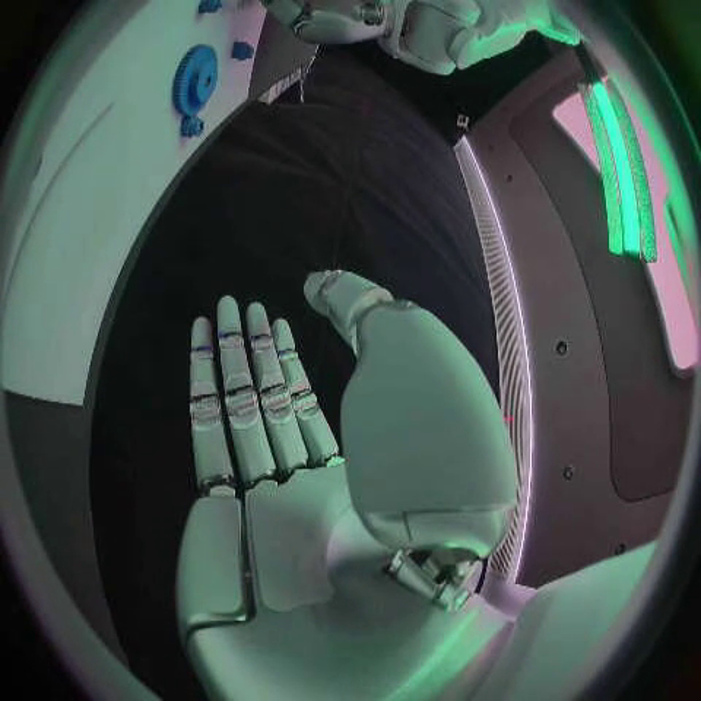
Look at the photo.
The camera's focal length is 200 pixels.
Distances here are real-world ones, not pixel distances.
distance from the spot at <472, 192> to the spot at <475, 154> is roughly 0.6 meters
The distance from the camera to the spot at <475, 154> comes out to 1.4 meters.
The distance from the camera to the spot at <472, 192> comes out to 1.4 meters.
